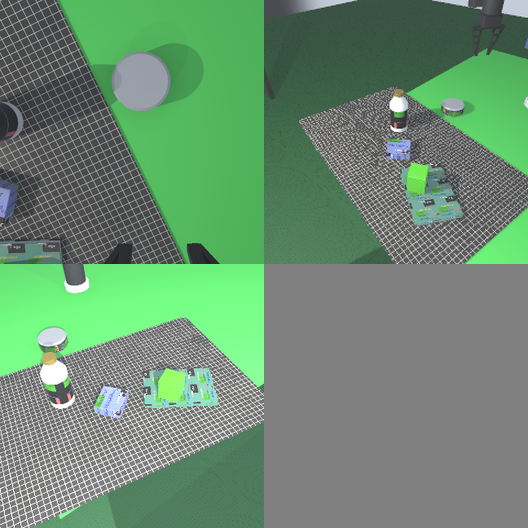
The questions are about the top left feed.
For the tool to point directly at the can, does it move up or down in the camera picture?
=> Up.
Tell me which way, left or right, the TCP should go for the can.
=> Left.
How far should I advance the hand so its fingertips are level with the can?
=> About 22.4 centimeters.
